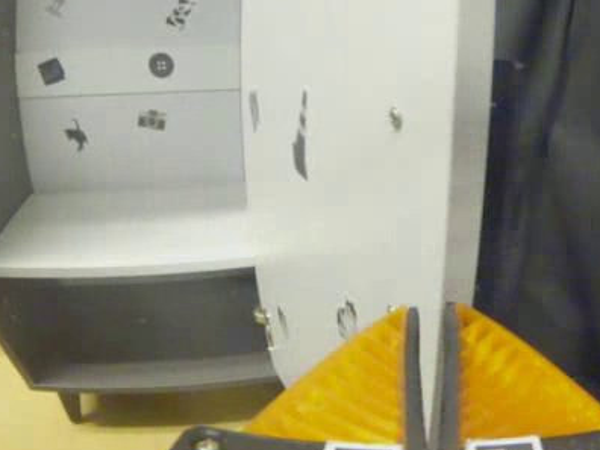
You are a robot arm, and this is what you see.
Distance from camera to point (x=584, y=325) minus distance to point (x=264, y=393): what is it? In millimetres, please.
208
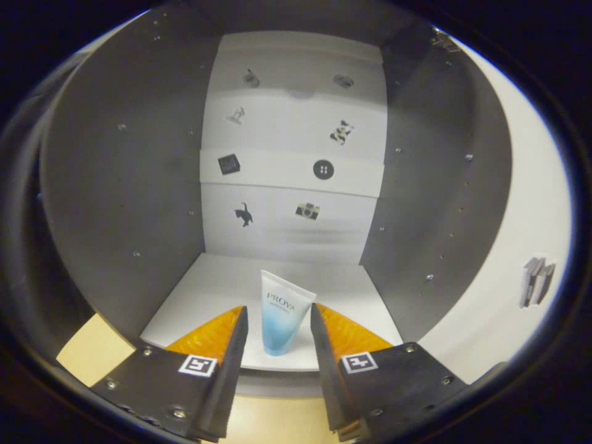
Distance from camera to the white back panel @ (x=292, y=172) minus distance to the tube @ (x=280, y=314): what is it? In millimetres, please.
207
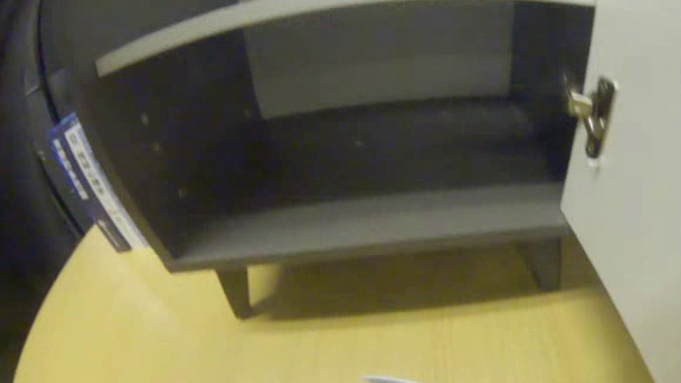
Distance from camera to the light wooden table @ (x=187, y=376) minus distance to the metal hinge @ (x=591, y=109): what is it? In millimetres, please.
141
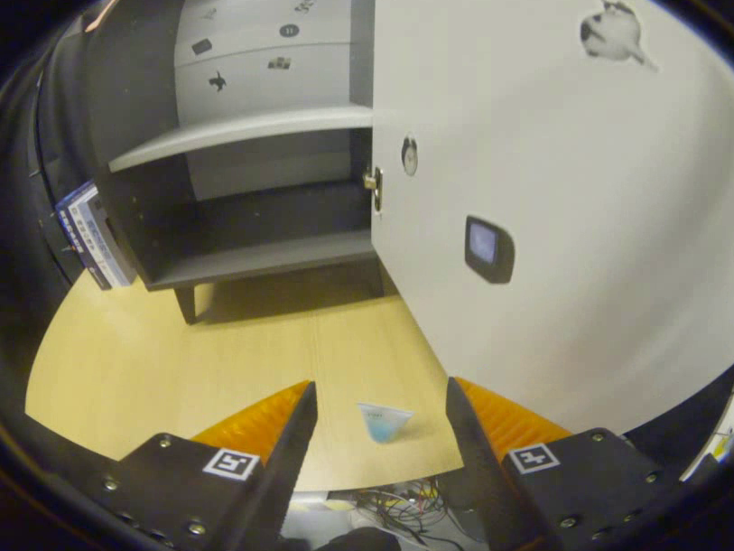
Distance from camera to the brass knob @ (x=373, y=182) minus distance to the pale shelf @ (x=240, y=135): what is it? In millimetres, please.
77
